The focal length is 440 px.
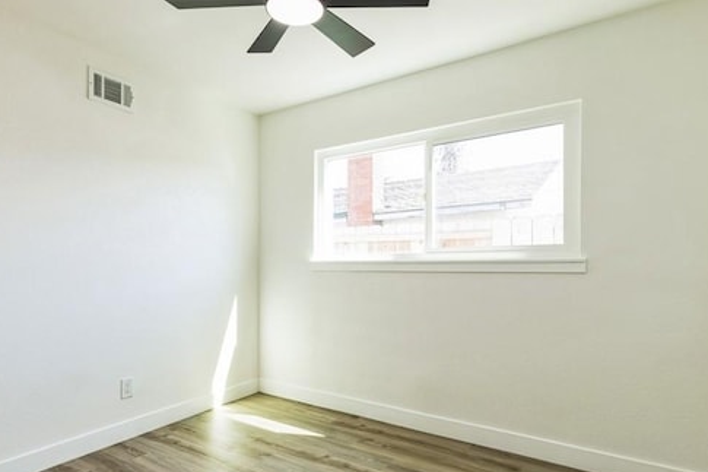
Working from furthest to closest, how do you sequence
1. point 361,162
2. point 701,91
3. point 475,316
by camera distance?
1. point 361,162
2. point 475,316
3. point 701,91

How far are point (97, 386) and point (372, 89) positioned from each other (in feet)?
9.06

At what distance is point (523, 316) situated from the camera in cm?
271

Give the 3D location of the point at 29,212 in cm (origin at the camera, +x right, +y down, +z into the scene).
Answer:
(-176, -13, 224)

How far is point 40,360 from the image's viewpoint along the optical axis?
2229 millimetres

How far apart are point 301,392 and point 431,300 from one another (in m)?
1.38

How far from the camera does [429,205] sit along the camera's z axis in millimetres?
3142

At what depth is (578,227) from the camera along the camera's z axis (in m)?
2.64

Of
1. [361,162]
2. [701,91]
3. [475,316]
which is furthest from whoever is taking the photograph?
[361,162]

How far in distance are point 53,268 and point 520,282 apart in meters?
2.71

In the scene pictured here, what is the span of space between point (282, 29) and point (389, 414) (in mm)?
2530

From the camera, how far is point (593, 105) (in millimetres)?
2609

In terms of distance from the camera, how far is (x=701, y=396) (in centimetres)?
229

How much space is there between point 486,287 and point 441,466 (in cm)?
109

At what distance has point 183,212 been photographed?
3140mm

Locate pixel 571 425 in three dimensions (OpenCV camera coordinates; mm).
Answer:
(1211, 1074, 2549)

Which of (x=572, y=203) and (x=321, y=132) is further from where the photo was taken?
(x=321, y=132)

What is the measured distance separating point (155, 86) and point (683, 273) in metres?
3.29

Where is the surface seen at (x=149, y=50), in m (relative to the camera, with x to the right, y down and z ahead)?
(-1.27, -1.15, 2.69)

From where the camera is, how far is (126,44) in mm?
2609

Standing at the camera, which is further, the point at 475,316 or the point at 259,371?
the point at 259,371

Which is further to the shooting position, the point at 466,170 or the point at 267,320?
the point at 267,320

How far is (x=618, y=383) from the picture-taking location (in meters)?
2.46
